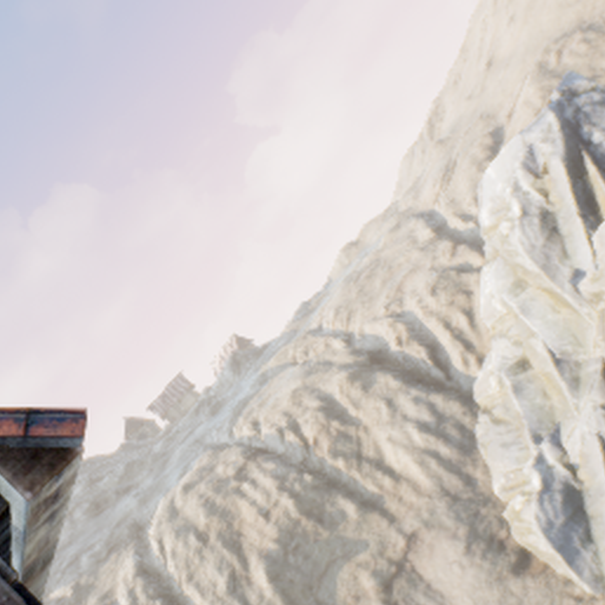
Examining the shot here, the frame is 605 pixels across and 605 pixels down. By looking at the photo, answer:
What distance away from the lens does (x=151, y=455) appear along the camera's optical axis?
68398 millimetres

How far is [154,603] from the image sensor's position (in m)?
37.4

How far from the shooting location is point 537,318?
3013 centimetres

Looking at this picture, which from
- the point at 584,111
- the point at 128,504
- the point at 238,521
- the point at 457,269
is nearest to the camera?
the point at 584,111

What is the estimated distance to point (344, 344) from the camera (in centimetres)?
4946

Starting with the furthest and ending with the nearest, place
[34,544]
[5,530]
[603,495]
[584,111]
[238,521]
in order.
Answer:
[238,521] > [584,111] > [603,495] > [34,544] > [5,530]

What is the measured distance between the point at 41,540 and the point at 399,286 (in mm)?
44377

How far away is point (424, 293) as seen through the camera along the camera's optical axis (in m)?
42.3

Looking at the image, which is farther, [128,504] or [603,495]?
[128,504]

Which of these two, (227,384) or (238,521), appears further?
(227,384)

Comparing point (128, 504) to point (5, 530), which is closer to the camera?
point (5, 530)

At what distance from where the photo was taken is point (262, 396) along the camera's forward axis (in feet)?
170

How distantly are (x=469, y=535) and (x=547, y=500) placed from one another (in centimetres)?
356

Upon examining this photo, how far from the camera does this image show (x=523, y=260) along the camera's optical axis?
99.1 ft

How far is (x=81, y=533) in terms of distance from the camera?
191 feet

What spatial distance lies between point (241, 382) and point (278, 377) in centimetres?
1962

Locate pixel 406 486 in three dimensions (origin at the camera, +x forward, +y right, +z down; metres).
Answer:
(33.26, 3.92, 7.72)

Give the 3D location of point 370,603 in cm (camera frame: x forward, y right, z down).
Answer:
(2947, 223, 1133)

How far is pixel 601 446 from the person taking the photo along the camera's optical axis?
85.4 ft

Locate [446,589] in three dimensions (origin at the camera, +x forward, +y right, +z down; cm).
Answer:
(2792, 462, 1001)

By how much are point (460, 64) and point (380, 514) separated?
5507cm

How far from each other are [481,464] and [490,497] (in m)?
1.68

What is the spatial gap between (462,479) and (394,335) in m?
11.9
